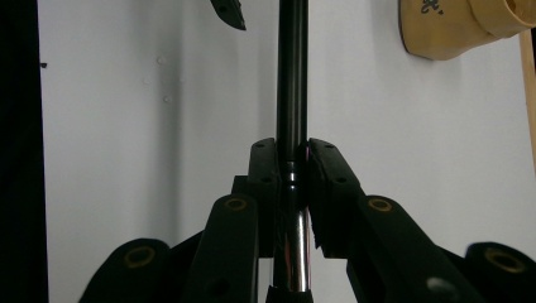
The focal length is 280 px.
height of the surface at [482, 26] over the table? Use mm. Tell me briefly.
Measured up from the table, the surface at [482, 26] is at 60 mm.
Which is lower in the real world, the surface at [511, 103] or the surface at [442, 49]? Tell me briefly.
Of the surface at [511, 103] and the surface at [442, 49], the surface at [511, 103] is lower.
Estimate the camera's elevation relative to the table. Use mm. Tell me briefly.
The camera is 166 mm above the table.
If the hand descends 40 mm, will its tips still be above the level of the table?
yes
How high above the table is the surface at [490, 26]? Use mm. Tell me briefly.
Measured up from the table, the surface at [490, 26] is at 64 mm.
